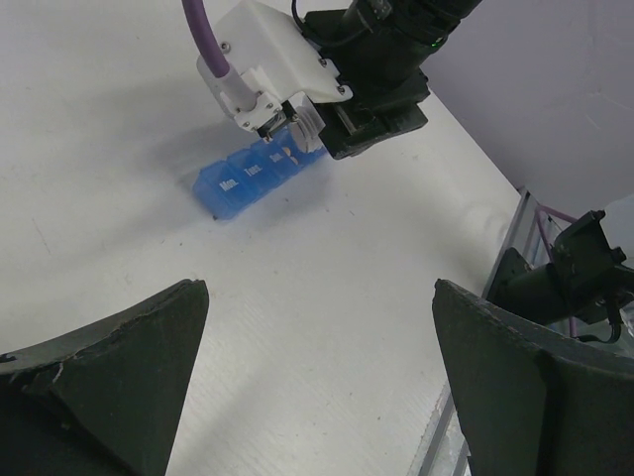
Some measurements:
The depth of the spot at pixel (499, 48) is sixty centimetres.
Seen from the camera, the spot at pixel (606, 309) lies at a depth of thirty-six centimetres.
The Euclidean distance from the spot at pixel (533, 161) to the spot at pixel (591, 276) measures thirty-six centimetres.
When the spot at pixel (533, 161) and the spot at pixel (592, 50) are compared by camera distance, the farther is the spot at pixel (533, 161).
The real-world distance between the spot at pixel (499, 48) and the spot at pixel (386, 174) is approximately thirty-five centimetres.
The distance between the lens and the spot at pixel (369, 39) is twenty-two centimetres.
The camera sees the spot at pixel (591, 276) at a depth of thirty-six centimetres.
